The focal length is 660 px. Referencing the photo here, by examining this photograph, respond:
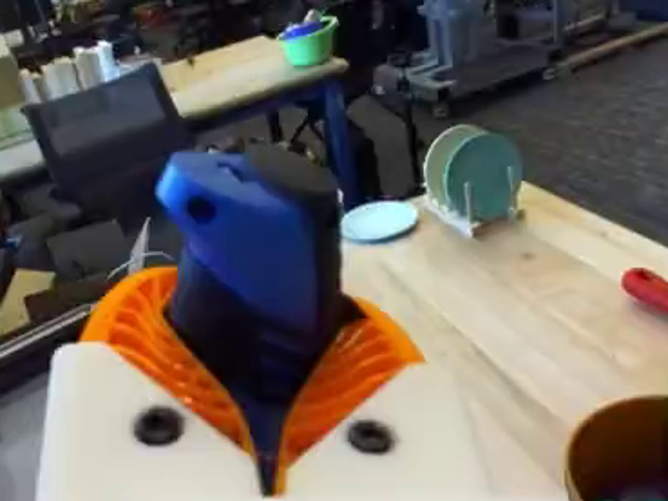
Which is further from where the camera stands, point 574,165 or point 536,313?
point 574,165

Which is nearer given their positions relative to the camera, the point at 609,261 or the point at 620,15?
the point at 609,261

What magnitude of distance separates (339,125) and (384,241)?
5.515ft

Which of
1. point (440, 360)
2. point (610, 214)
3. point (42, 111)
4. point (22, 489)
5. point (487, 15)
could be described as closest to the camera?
point (22, 489)

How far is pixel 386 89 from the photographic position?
10.478ft

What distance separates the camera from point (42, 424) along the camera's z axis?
0.909 ft

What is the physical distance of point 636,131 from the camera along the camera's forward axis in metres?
3.520

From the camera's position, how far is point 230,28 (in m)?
4.672

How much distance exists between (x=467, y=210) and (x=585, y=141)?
9.379 ft

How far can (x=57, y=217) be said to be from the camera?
185.2cm

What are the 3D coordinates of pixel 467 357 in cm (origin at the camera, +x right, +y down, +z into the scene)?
(13.4, 10.9, 69.2)

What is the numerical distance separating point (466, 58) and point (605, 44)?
3.163ft

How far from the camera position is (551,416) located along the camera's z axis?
0.606 m

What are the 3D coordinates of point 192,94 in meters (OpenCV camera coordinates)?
(-0.521, -0.574, 2.396)

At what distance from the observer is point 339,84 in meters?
2.477

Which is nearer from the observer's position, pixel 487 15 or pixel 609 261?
pixel 609 261

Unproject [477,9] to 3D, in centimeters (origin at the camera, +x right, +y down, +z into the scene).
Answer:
(86.9, -148.8, 421.3)

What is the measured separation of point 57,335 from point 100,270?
1004 millimetres

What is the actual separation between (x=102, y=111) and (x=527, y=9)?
3589 mm

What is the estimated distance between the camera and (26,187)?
207.4 cm

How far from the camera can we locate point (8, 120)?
234.7 centimetres

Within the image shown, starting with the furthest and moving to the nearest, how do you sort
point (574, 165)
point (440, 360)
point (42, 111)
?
point (574, 165) → point (42, 111) → point (440, 360)

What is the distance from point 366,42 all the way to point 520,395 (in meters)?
3.537
